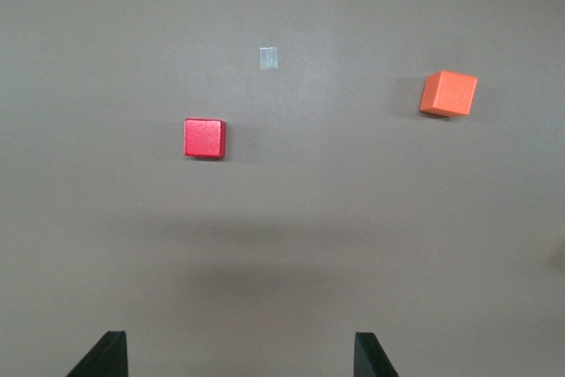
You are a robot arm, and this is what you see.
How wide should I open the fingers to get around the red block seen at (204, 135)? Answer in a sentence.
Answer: The physical width of the red block seen at (204, 135) comes out to 5.2 cm.
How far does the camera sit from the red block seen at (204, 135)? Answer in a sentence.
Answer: The estimated depth of the red block seen at (204, 135) from the camera is 50.6 cm.
